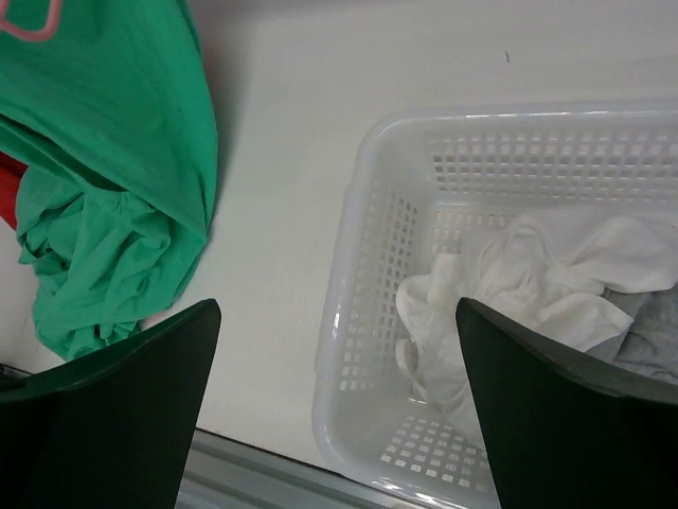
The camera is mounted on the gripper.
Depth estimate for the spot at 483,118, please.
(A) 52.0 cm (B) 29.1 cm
(B)
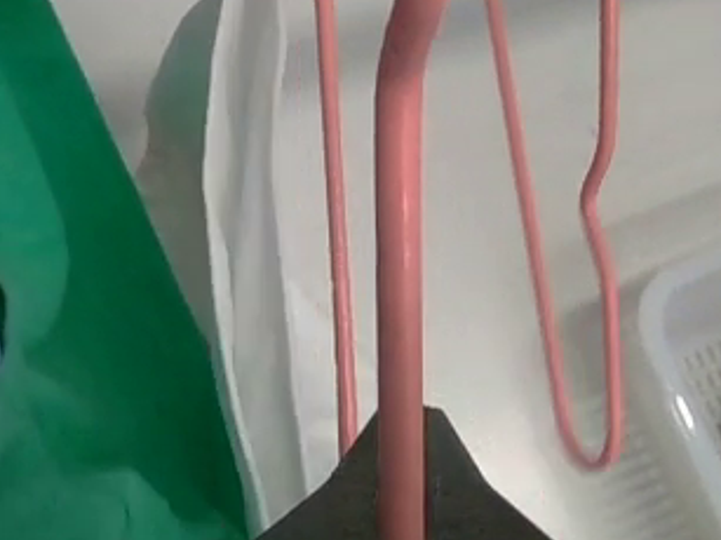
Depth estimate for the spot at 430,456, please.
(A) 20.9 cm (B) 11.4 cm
(B)
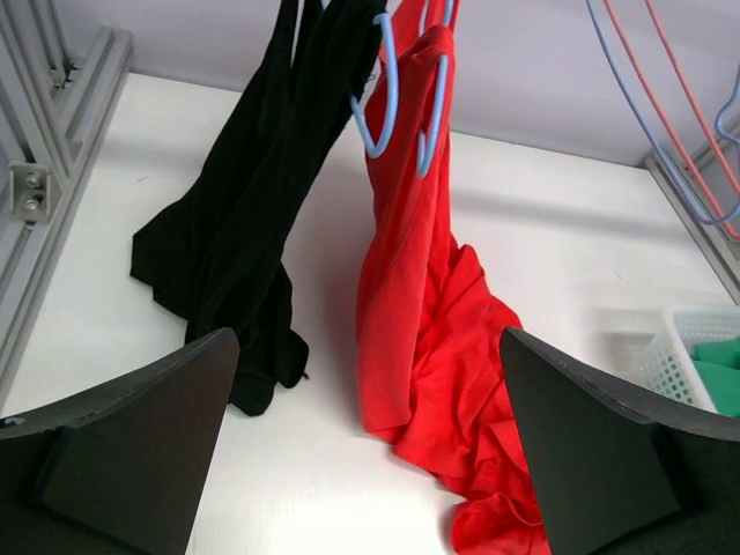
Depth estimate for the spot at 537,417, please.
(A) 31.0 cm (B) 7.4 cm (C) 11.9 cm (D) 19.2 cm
(C)
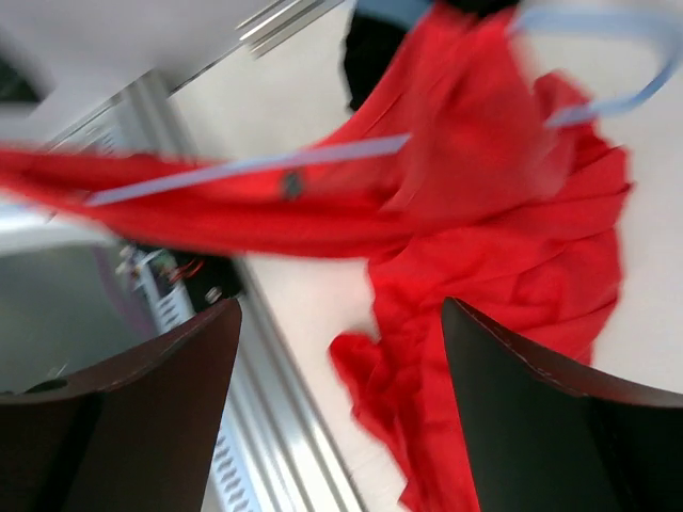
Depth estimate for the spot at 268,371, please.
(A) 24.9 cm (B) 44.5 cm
(B)
